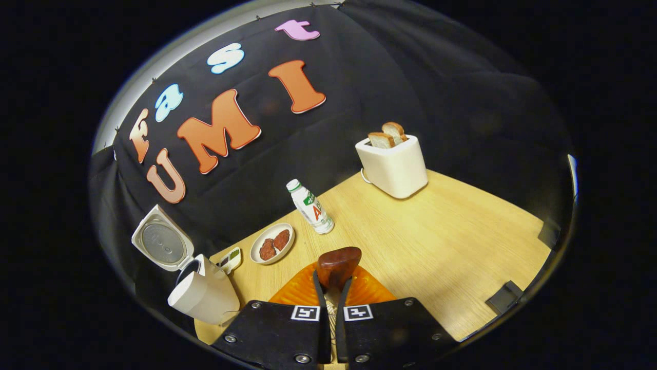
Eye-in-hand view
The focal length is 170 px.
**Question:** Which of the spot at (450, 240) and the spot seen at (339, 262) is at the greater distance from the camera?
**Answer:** The spot at (450, 240)

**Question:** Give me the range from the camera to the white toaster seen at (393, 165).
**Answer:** 0.364 m

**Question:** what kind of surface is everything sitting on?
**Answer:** it's all on a light wooden table.

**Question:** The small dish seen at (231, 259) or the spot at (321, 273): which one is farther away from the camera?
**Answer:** The small dish seen at (231, 259)

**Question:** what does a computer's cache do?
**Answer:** it keeps recently or often used data close by so it can be reached faster.

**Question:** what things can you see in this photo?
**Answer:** a toaster with bread, a bottle, a dish of food, a white container with an open lid, colorful letters, gripper fingers

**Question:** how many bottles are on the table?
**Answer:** just one

